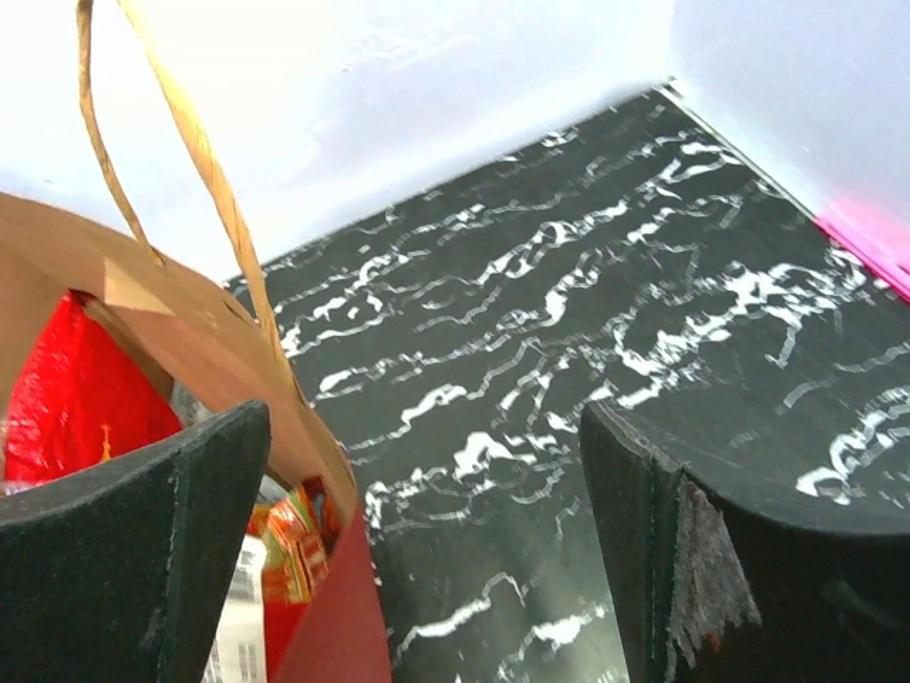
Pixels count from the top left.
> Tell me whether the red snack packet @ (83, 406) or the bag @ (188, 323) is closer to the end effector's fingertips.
The bag
